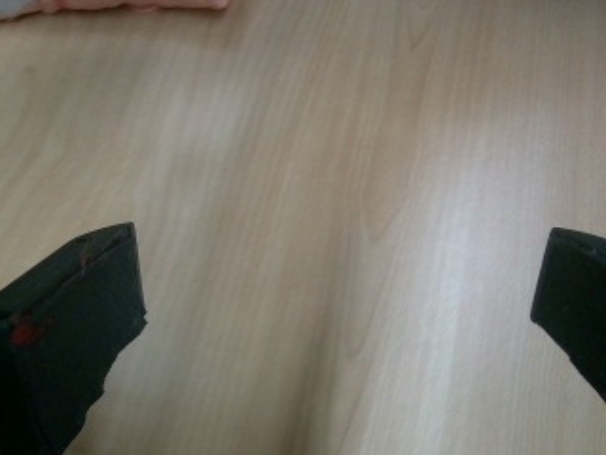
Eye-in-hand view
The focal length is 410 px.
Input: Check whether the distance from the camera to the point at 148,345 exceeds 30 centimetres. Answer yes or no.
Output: no
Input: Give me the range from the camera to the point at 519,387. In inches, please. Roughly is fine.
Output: 8 inches
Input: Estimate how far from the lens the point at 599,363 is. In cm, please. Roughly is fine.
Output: 7 centimetres
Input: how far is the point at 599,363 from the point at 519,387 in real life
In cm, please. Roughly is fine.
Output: 14 centimetres
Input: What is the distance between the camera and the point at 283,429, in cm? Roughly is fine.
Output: 18 centimetres
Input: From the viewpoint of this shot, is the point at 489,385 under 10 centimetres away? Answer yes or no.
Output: no
